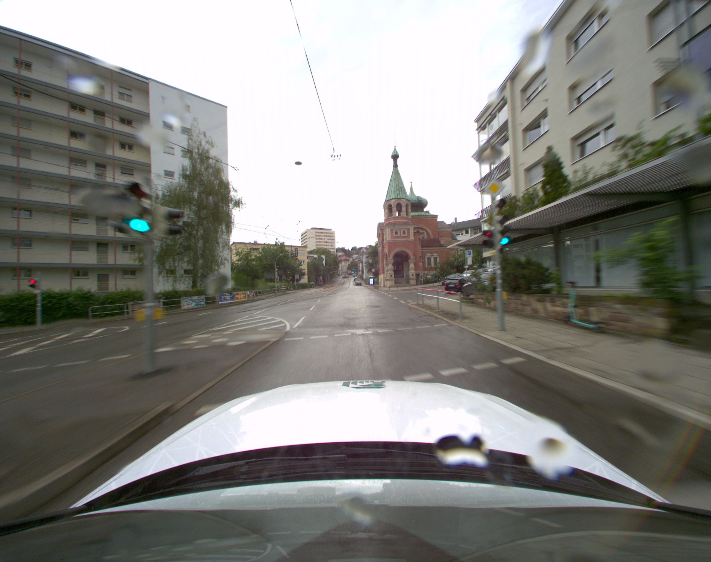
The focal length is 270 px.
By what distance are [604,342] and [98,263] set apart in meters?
37.3

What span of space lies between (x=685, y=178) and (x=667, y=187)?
0.77 metres

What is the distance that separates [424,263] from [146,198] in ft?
155

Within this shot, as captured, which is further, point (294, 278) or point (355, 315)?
point (294, 278)

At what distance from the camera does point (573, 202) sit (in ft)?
27.1

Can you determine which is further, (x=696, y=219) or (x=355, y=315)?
(x=355, y=315)

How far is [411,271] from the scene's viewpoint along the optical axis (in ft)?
148

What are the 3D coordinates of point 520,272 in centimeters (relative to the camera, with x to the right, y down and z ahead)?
(571, -23, 949)

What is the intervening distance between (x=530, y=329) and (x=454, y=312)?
13.8ft

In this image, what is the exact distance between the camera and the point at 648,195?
7.35 m

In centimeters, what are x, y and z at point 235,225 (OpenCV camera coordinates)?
(-1442, -614, 3061)

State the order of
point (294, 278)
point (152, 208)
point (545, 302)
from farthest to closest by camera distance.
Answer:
point (294, 278) → point (545, 302) → point (152, 208)

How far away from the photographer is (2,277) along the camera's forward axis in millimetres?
23514

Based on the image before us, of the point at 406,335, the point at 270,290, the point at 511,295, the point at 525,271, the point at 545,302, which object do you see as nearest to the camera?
the point at 406,335

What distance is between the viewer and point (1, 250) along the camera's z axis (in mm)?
22721

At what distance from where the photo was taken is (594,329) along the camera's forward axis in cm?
645

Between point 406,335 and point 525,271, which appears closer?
point 406,335

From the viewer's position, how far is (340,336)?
7371 millimetres

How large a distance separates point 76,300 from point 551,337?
87.1ft

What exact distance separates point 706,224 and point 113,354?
15327 mm

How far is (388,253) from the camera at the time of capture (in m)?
45.5

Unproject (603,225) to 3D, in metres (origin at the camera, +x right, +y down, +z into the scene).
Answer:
(9.16, -1.98, 10.04)

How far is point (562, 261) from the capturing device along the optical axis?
11830mm
